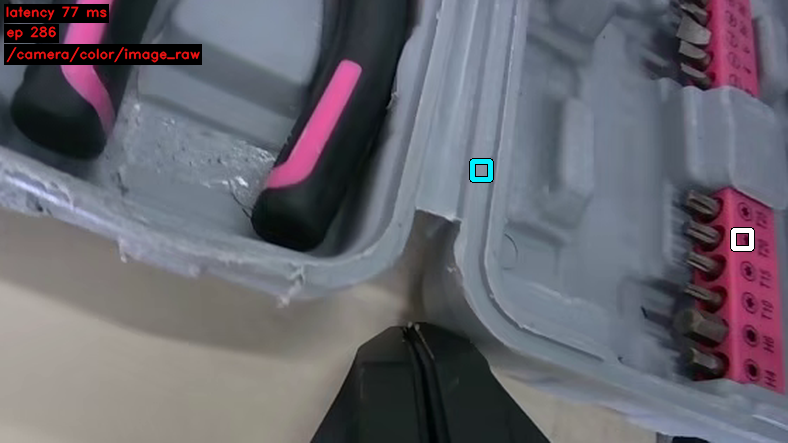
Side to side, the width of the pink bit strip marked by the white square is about 22 mm.
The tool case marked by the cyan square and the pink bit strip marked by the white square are 73 mm apart.
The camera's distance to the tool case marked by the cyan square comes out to 96 mm.
